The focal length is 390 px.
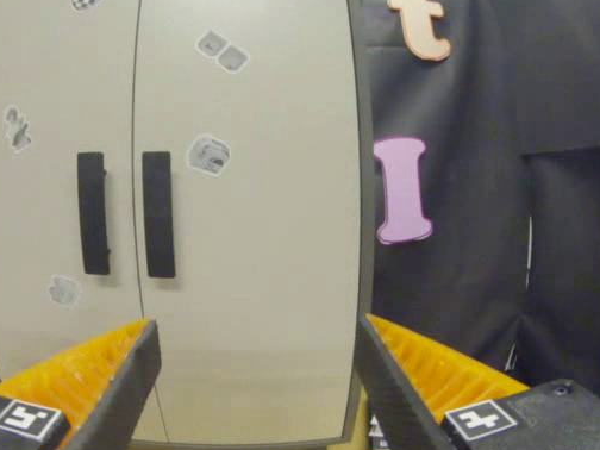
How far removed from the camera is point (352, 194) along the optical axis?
0.420 m

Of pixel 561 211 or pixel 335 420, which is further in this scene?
pixel 561 211

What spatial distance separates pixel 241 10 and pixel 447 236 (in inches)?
33.41

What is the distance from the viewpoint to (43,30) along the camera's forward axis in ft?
1.081

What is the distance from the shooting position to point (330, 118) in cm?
40.5

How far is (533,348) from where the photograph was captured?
1.011 meters

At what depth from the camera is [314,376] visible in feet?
1.489

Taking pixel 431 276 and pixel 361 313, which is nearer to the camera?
pixel 361 313

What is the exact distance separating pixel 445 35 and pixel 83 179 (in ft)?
3.505

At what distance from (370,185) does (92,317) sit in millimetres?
371

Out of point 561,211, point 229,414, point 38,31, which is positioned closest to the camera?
point 38,31

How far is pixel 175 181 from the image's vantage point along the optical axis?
390mm

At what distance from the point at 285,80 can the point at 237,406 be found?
1.518 ft

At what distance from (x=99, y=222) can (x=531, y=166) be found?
43.40 inches

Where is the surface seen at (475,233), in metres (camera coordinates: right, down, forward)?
(0.502, 0.042, 1.011)

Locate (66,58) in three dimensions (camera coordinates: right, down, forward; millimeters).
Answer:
(-271, -215, 343)

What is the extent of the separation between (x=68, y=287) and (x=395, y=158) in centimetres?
79.8

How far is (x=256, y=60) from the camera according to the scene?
0.384 meters

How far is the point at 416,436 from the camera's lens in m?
0.085

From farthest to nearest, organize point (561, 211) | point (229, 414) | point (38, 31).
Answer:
1. point (561, 211)
2. point (229, 414)
3. point (38, 31)

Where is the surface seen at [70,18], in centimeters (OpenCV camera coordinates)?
(-27.4, -27.9, 33.5)

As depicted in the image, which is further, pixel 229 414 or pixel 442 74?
pixel 442 74

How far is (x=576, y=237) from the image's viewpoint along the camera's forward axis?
848 millimetres
